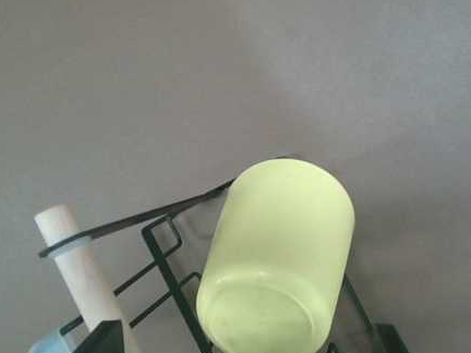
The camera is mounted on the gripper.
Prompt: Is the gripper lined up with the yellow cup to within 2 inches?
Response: yes

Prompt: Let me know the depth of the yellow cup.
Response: approx. 6 inches

